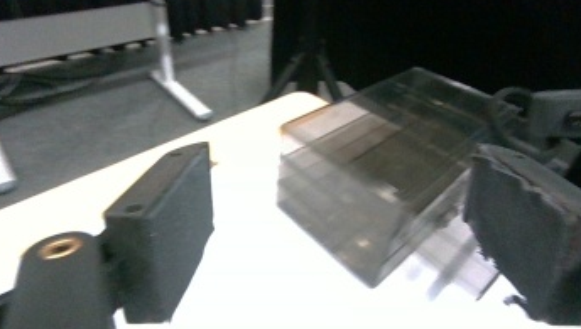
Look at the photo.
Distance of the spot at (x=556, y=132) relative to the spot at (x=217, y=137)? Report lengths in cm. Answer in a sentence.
The actual distance between the spot at (x=217, y=137) and the spot at (x=556, y=132) is close to 40.1 cm.

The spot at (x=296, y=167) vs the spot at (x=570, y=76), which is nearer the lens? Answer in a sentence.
In the comparison between the spot at (x=296, y=167) and the spot at (x=570, y=76), the closer to the camera is the spot at (x=296, y=167).

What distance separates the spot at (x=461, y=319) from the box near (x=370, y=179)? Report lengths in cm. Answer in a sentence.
The estimated distance from the box near (x=370, y=179) to the spot at (x=461, y=319) is 14.7 cm.

